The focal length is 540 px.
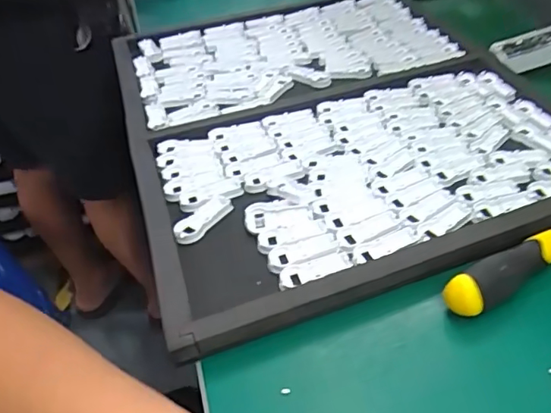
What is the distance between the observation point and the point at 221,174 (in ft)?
1.750

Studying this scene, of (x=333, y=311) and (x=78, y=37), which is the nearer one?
(x=333, y=311)

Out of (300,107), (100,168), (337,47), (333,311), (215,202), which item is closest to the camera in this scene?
(333,311)

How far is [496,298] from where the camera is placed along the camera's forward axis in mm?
376

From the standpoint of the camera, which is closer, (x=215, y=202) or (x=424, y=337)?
(x=424, y=337)

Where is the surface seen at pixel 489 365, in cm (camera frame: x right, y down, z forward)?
(14.6, 10.9, 35.0)

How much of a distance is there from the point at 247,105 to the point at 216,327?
0.308 metres

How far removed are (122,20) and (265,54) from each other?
48.0cm

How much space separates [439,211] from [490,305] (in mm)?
101

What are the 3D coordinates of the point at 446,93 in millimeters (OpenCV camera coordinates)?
(191, -127, 588)

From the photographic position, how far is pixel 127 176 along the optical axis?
1016mm

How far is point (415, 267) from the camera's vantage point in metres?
0.400

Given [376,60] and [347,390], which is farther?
[376,60]

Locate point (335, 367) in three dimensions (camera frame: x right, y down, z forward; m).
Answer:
(0.042, 0.111, 0.368)

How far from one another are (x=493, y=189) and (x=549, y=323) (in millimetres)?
139

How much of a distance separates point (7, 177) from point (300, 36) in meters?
0.895

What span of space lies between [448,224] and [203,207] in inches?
8.51

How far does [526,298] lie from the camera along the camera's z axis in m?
0.379

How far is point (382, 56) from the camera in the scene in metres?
0.666

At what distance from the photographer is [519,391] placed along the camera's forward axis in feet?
1.100

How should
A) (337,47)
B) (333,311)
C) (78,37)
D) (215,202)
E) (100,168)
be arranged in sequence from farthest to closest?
(100,168) > (78,37) > (337,47) > (215,202) > (333,311)

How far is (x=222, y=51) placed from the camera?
0.738m

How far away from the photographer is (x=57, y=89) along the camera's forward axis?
0.916 meters
